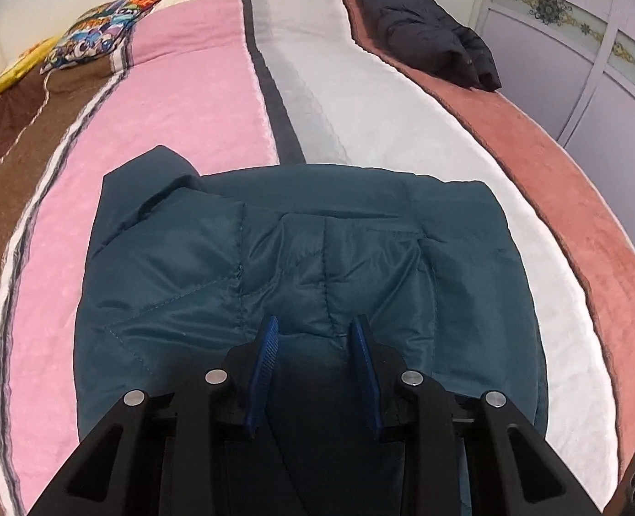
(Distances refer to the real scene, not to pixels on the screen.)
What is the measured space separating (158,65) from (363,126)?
58.6 centimetres

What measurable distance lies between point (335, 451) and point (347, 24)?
1021mm

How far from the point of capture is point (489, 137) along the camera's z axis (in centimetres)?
39.8

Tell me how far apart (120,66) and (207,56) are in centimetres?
30.1

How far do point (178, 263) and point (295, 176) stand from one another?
0.09 meters

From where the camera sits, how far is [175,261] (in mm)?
129

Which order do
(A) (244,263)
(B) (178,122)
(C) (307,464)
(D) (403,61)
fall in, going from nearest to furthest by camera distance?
(C) (307,464) → (A) (244,263) → (B) (178,122) → (D) (403,61)

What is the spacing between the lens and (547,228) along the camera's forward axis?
0.29m

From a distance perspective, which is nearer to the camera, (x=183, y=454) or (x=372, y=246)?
(x=183, y=454)

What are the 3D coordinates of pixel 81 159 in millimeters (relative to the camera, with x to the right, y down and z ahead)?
(-345, -144, 287)

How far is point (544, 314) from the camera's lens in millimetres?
220

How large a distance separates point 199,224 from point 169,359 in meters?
0.07

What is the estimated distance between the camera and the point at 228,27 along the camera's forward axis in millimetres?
595

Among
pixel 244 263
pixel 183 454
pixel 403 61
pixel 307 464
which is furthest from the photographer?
pixel 403 61

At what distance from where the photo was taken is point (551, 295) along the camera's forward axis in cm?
23.3

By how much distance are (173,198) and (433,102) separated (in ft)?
1.63

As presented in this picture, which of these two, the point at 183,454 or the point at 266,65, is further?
the point at 266,65

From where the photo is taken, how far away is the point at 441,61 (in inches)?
20.01

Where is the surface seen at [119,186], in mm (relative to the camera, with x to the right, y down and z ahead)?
(-142, -51, 162)

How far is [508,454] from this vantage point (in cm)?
4.1

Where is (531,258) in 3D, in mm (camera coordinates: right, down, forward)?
(247, 1, 257)

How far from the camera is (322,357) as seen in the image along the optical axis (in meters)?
0.11

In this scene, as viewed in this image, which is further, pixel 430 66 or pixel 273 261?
pixel 430 66
